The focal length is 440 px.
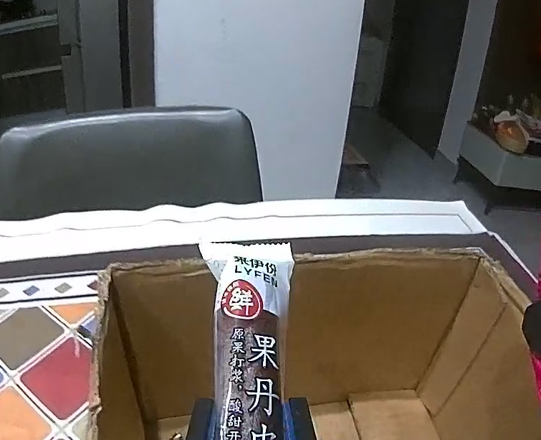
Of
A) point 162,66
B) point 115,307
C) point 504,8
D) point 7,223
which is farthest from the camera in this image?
point 504,8

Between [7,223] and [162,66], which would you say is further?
[162,66]

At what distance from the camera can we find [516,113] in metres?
2.06

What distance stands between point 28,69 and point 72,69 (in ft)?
5.96

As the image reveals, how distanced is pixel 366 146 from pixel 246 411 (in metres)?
2.78

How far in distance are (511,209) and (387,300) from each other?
2425mm

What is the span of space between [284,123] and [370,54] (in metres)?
2.25

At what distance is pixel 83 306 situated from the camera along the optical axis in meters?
0.40

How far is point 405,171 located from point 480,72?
2.467 ft

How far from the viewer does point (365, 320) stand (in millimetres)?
267

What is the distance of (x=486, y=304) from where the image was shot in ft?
0.83

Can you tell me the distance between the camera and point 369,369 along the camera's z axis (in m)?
0.30

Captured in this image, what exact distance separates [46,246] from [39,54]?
9.352 feet

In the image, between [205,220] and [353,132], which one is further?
[353,132]

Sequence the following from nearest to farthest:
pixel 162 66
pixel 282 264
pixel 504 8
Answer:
pixel 282 264, pixel 162 66, pixel 504 8

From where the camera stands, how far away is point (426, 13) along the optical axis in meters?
2.70

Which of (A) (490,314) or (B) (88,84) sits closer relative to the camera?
(A) (490,314)

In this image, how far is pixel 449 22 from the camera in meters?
2.44

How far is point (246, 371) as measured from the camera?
106mm

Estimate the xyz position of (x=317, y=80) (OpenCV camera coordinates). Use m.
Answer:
(0.141, -0.423, 1.283)

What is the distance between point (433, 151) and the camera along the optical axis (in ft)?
8.99

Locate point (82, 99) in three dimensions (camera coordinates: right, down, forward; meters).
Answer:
(-0.637, -0.438, 1.392)

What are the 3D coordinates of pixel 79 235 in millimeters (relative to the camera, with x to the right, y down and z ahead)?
(-228, 13, 495)
